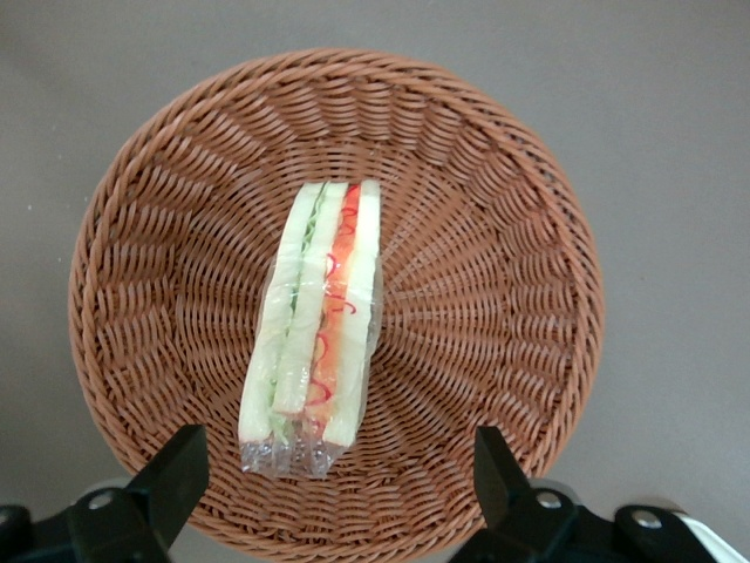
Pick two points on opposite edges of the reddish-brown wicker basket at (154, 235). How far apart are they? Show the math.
Actual span ~ 29.1 cm
Edge pixels: (68, 306), (602, 306)
Apparent span = 602 - 68 = 534 px
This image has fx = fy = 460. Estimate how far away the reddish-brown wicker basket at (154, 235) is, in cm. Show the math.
Distance from the camera = focal length * actual span / apparent span = 460 * 29.1 / 534 = 25.1 cm
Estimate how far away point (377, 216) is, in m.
0.24
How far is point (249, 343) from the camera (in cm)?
29.2
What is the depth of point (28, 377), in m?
0.30
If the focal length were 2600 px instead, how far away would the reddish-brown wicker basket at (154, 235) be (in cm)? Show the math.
Distance from the camera = focal length * actual span / apparent span = 2600 * 29.1 / 534 = 141.7 cm
